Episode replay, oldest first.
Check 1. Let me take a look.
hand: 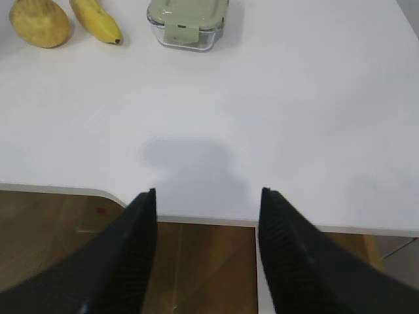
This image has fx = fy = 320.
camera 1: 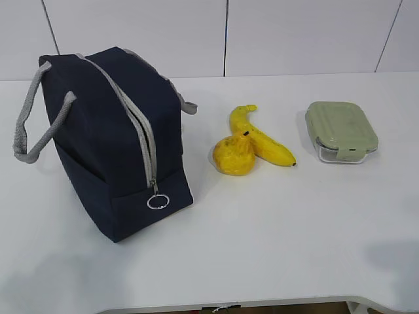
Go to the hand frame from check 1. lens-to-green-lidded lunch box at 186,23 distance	42 cm
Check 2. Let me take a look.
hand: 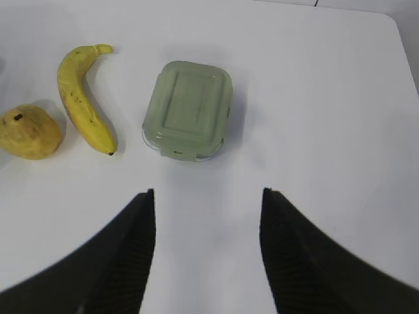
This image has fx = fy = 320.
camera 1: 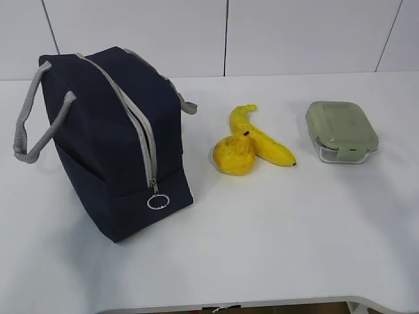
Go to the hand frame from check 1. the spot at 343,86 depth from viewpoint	44 cm
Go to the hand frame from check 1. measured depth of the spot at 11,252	114 cm
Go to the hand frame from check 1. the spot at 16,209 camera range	124 cm
